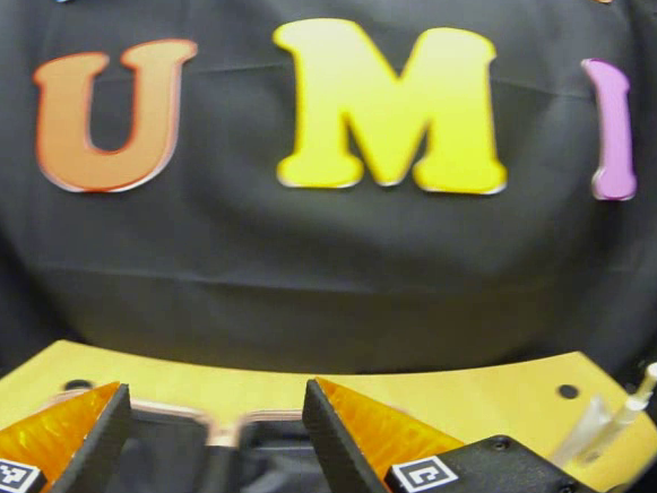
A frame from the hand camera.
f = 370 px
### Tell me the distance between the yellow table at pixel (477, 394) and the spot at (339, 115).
53.6 cm

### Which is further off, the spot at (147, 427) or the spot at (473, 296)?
The spot at (473, 296)

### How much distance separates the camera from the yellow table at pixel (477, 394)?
52.2 cm

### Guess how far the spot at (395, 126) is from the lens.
47.6 cm

